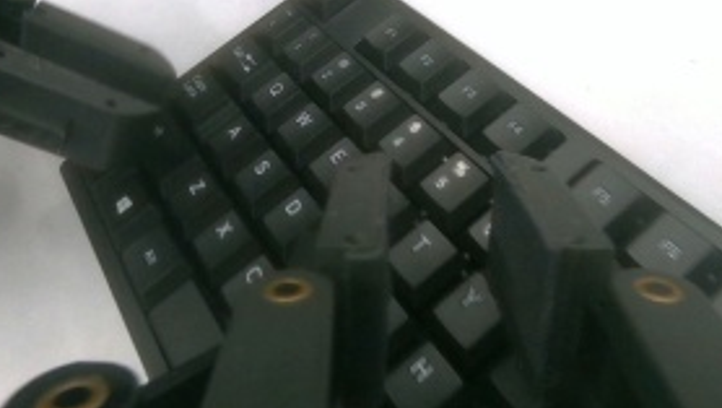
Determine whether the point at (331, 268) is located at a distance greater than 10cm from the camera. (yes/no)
no
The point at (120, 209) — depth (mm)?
approx. 178mm
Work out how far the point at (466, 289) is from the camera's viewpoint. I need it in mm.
approx. 131mm
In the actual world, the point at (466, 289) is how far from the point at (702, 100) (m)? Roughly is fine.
approx. 0.10m
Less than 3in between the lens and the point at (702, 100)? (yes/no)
no
